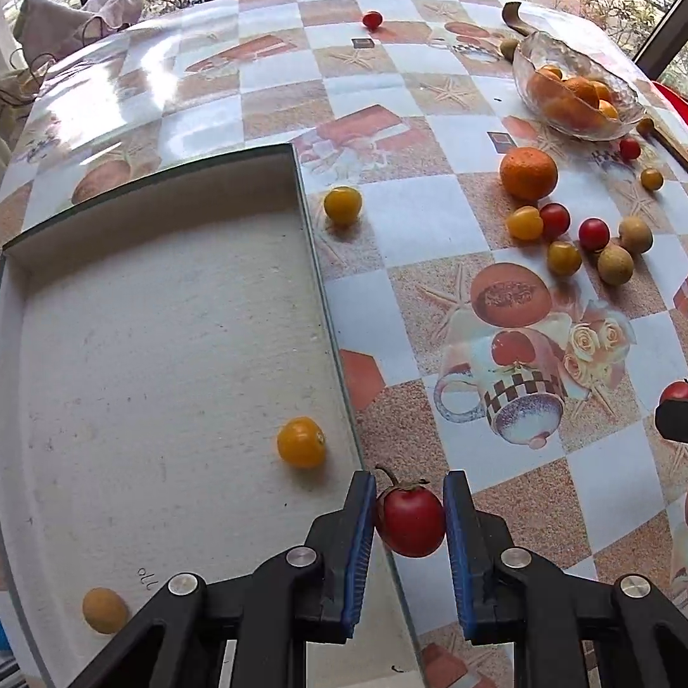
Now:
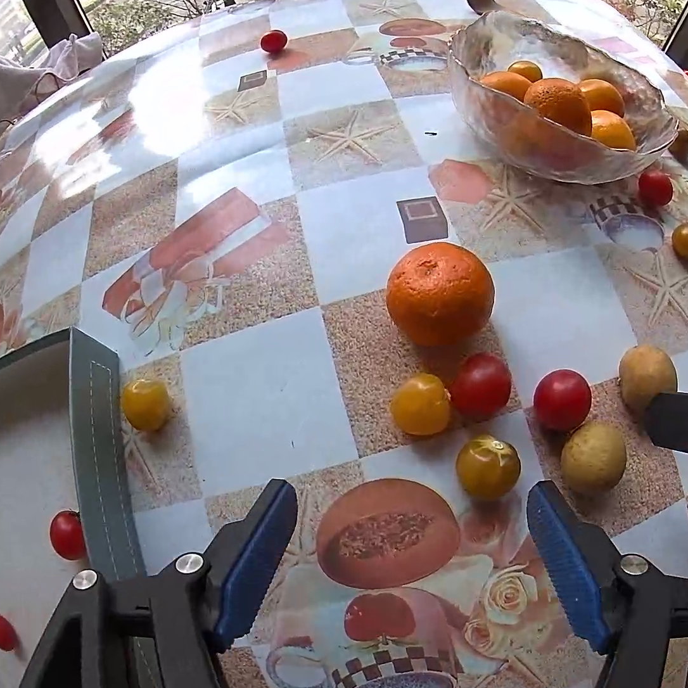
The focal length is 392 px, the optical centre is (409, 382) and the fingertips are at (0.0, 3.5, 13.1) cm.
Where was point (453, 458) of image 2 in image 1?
[543, 255]
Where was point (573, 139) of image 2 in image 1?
[591, 111]
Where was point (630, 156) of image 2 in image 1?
[619, 125]
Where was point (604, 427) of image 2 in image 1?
[619, 249]
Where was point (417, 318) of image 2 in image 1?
[523, 180]
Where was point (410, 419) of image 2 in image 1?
[522, 227]
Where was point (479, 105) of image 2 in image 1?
[536, 86]
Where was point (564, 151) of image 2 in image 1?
[584, 118]
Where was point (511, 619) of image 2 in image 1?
[588, 357]
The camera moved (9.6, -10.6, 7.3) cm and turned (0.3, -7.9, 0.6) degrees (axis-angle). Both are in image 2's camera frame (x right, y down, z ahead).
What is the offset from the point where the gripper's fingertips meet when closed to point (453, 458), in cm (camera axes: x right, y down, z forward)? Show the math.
In image 1: (543, 255)
Lens distortion: too large to triangulate
Depth: about 14.2 cm
Right of the camera = (x - centre x) * depth / focal length = (453 - 409) * 14.2 / 392 = 1.6 cm
Down from the camera = (y - centre y) * depth / focal length = (458 - 382) * 14.2 / 392 = 2.8 cm
From the fingertips = (right, down, depth) - fingertips = (1.6, 2.8, 14.2) - (0.0, 3.5, 13.1) = (1.6, -0.7, 1.1) cm
Between the fingers? maybe
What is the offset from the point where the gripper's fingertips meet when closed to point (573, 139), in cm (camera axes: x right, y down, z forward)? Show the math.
In image 1: (591, 111)
Lens distortion: too large to triangulate
Depth: about 12.6 cm
Right of the camera: about 6.6 cm
Down from the camera: about -9.8 cm
From the fingertips = (right, down, depth) - fingertips = (6.6, -9.8, 12.6) - (0.0, 3.5, 13.1) = (6.6, -13.3, -0.5) cm
Between the fingers? no
